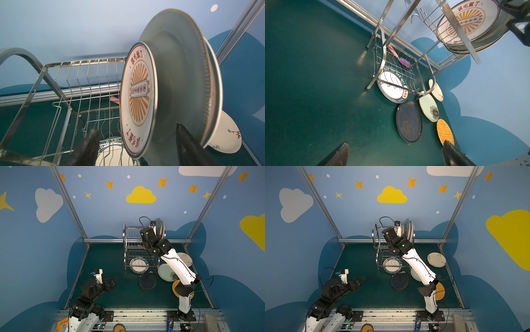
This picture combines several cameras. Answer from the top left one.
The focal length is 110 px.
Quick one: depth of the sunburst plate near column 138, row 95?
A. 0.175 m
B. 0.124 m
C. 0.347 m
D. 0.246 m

A.

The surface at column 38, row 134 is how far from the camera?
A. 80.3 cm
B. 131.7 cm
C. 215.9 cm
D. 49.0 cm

D.

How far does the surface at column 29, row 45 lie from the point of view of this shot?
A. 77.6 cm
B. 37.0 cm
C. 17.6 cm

B.

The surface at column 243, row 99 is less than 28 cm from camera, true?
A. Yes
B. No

B.

